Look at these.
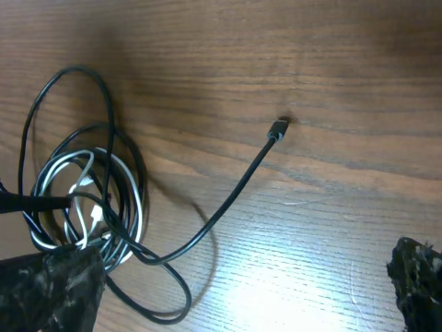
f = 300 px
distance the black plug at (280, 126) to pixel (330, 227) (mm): 88
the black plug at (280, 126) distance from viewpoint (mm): 236
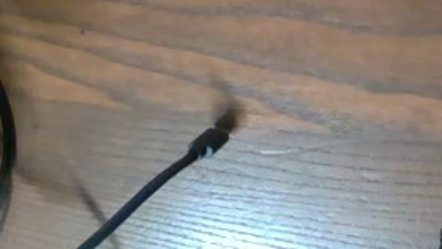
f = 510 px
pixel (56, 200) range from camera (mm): 289
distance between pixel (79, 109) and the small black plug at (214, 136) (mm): 79
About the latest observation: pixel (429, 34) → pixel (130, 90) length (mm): 147
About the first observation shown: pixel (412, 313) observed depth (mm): 82
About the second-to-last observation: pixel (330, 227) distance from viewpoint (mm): 229
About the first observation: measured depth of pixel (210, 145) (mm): 271
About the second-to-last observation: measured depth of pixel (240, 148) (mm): 258
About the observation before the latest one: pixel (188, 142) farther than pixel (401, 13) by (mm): 76
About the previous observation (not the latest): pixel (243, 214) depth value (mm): 259
